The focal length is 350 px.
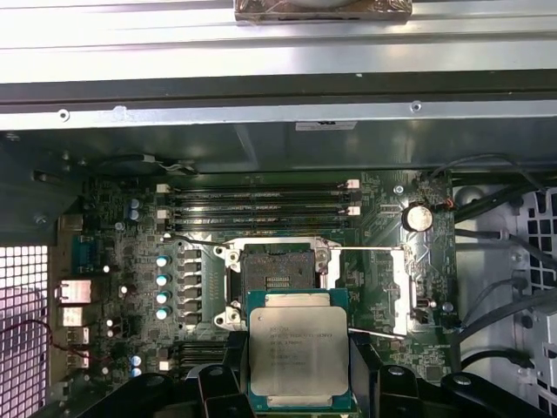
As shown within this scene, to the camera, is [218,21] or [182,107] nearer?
[182,107]

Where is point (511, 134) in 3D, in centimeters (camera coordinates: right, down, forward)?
(13.0, -4.3, 18.9)

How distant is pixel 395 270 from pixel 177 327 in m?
0.179

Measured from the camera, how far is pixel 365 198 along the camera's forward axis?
280 mm

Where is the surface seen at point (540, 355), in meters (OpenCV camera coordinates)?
(0.153, 0.082, 0.197)

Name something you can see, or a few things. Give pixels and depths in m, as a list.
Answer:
- cpu (298, 353): 0.151 m

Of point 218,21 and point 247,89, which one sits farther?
point 218,21

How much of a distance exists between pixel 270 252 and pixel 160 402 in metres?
0.182

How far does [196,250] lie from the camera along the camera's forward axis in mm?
277

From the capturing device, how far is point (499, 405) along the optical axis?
92mm

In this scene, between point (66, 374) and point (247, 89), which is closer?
point (247, 89)

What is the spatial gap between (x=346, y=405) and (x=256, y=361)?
0.044 m

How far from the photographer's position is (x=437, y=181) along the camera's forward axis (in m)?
0.279

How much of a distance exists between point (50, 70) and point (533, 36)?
431 mm

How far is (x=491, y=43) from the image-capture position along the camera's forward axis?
11.94 inches

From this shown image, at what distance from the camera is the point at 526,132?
185 mm

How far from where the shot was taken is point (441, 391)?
106 mm

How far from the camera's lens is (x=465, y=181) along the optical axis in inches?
11.50
